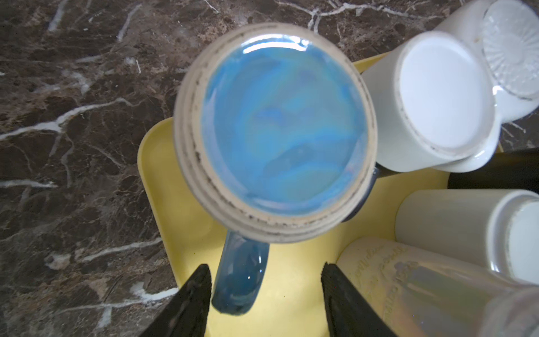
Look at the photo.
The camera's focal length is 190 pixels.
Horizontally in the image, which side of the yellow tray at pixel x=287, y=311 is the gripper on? left
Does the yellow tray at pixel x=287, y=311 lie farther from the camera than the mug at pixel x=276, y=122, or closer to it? farther
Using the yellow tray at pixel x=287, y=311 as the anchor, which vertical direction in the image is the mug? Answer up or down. up
